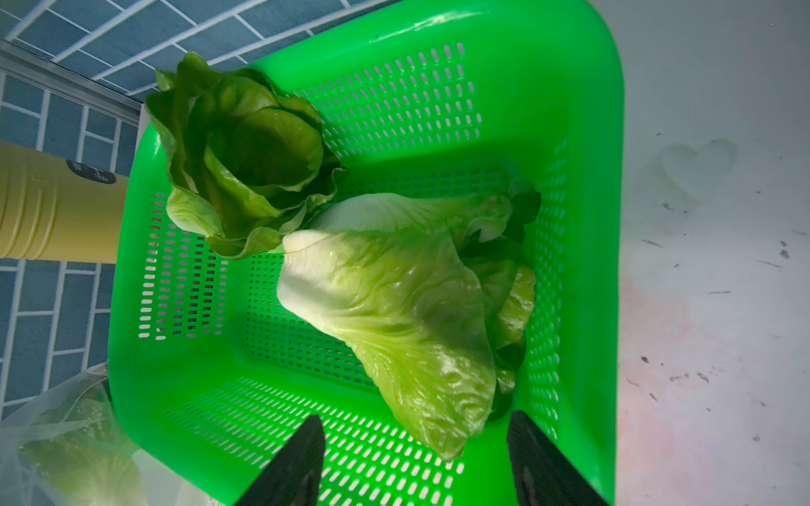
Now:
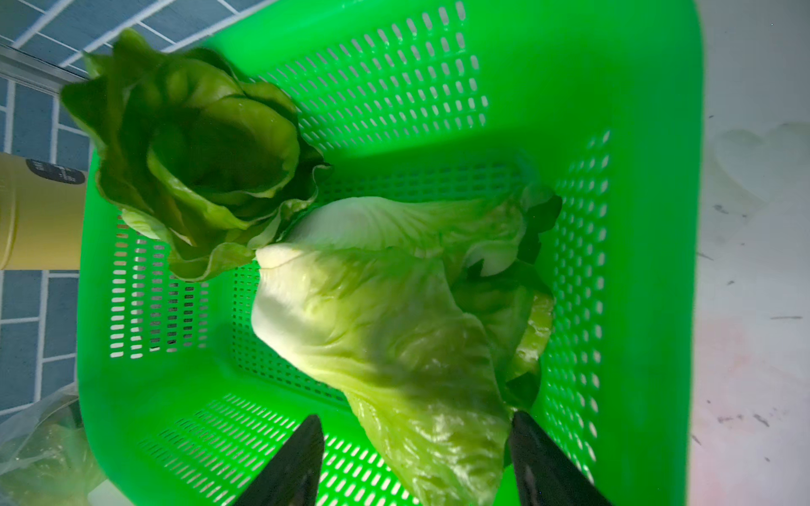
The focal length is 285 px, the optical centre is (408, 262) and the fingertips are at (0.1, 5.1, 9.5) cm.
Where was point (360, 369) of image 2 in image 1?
[379, 323]
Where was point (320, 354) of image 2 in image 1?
[345, 316]
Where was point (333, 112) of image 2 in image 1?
[352, 124]
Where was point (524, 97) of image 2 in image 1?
[510, 114]
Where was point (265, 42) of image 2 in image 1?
[303, 66]
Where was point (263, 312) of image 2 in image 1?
[290, 288]
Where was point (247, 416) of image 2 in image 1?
[261, 394]
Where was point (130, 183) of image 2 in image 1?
[187, 173]
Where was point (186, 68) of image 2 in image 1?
[237, 83]
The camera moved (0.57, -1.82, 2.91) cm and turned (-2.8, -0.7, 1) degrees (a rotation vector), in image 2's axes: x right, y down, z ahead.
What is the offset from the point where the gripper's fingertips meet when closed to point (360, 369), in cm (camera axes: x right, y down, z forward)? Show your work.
Match in image 1: (379, 323)
Lens distortion: small
With the camera's turn undone = (379, 323) rotated by (2.8, 0.7, -1) degrees = (384, 309)
Parallax in y = 309 - 369 = -60 px
Pixels from centre = 309 - 262 = 47 px
Depth = (focal length × move down - pixels from centre × move ahead) / parallax = (285 × (-1.82) - 47 × 2.91) / (-60) = (-518.7 - 136.77) / (-60) = -655.47 / (-60) = 10.9 cm
Right of the camera ≈ -1.8 cm
Down from the camera ≈ 3.8 cm
From the fingertips = (right, down, depth) - fingertips = (-1.8, 3.8, 10.9) - (0.1, 5.1, 9.5) = (-1.9, -1.3, 1.4) cm
If I closed now, would that point be between the fingertips? no
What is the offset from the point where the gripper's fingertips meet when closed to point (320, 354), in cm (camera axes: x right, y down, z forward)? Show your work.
Match in image 1: (345, 316)
Lens distortion: small
With the camera's turn undone = (345, 316) rotated by (2.8, 0.7, -1) degrees = (350, 303)
Parallax in y = 303 - 354 = -51 px
Pixels from centre = 303 - 262 = 41 px
Depth = (focal length × move down - pixels from centre × move ahead) / parallax = (285 × (-1.82) - 41 × 2.91) / (-51) = (-518.7 - 119.31) / (-51) = -638.01 / (-51) = 12.5 cm
Right of the camera ≈ -3.9 cm
Down from the camera ≈ 3.8 cm
From the fingertips = (right, down, depth) - fingertips = (-3.9, 3.8, 12.5) - (0.1, 5.1, 9.5) = (-4.0, -1.3, 3.0) cm
If I closed now, would that point be between the fingertips? no
